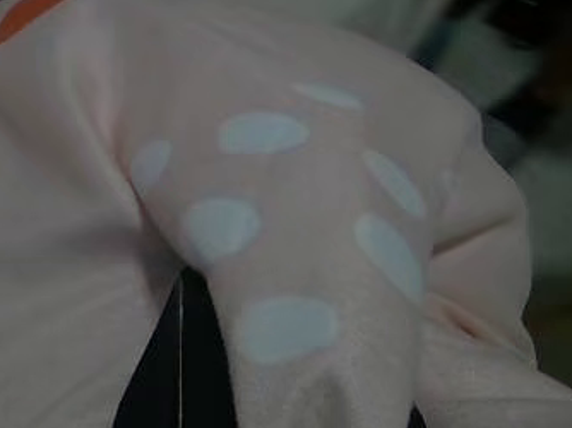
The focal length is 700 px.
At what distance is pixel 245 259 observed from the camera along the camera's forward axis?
86 mm

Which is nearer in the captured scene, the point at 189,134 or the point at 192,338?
the point at 192,338

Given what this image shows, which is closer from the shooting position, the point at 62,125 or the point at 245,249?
the point at 245,249

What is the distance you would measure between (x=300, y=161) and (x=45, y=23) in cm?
8.1

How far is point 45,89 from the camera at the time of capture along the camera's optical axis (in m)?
0.135

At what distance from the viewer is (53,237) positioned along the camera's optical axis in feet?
0.385

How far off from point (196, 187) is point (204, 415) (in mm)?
41

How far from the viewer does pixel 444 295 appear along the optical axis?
0.414 feet

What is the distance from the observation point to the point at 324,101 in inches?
4.62

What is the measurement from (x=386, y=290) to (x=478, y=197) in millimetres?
63

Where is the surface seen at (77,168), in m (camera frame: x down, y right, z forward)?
(-0.008, -0.038, 0.123)

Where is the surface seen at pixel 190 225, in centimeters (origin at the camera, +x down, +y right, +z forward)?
(0.2, -1.3, 9.7)

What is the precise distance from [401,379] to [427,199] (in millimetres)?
43

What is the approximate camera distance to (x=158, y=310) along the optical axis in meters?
0.107

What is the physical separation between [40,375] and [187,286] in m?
0.031

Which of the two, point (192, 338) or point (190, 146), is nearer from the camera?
point (192, 338)

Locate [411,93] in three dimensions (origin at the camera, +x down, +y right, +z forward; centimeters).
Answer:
(-2.4, 2.5, 14.1)

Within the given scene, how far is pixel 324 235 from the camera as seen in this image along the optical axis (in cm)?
8.8

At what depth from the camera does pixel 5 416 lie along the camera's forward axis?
9.7cm

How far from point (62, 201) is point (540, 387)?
8.2 centimetres

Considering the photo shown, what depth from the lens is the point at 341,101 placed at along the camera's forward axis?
0.119m
